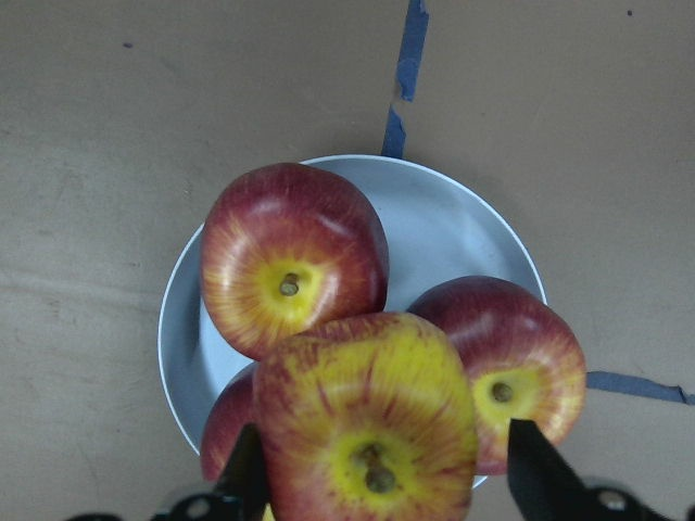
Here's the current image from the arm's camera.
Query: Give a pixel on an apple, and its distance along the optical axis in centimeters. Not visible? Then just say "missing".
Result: (369, 419), 13 cm
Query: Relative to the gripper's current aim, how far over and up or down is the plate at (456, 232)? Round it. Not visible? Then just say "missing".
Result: Just 4 cm to the right and 6 cm up.
